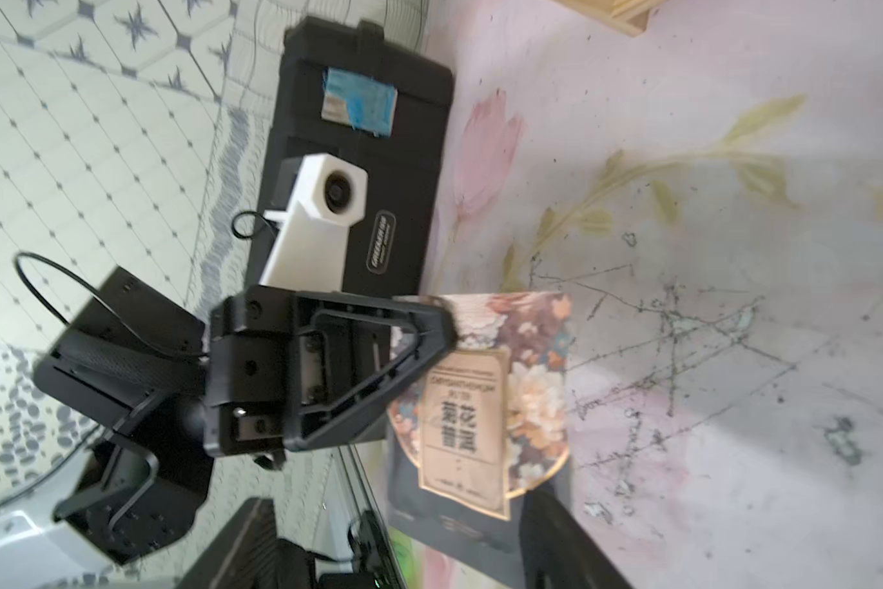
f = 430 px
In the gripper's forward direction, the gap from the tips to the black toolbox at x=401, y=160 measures thirty-nine centimetres.
